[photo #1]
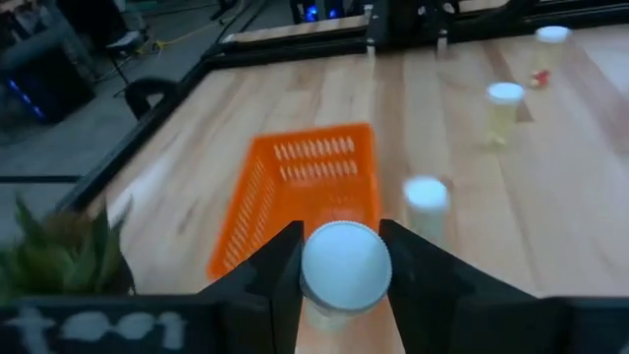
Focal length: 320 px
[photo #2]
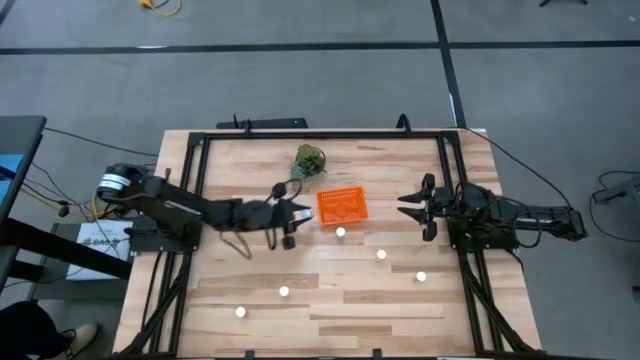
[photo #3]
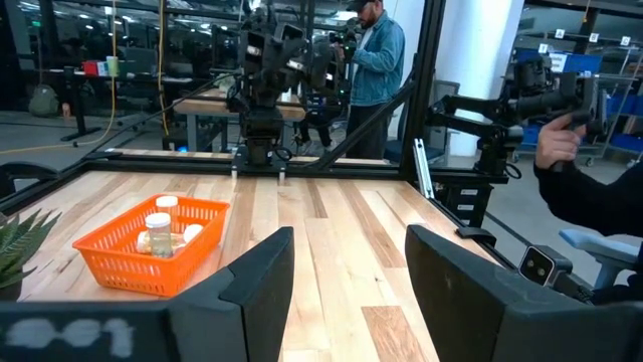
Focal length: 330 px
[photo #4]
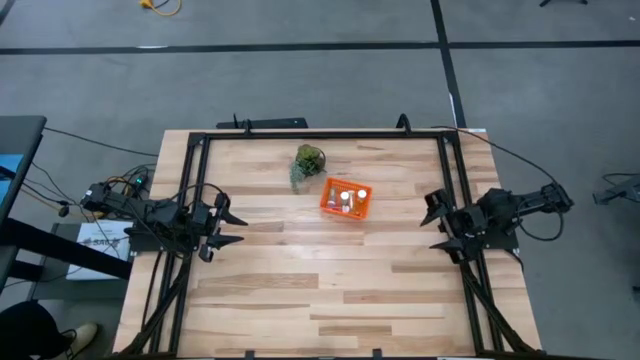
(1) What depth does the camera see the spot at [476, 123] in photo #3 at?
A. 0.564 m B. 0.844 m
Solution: B. 0.844 m
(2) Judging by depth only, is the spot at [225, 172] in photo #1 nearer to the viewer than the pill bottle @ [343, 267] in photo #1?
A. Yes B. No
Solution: B. No
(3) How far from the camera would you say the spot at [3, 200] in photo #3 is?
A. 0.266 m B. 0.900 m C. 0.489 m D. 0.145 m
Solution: C. 0.489 m
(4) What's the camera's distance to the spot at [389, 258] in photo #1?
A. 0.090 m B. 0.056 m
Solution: A. 0.090 m
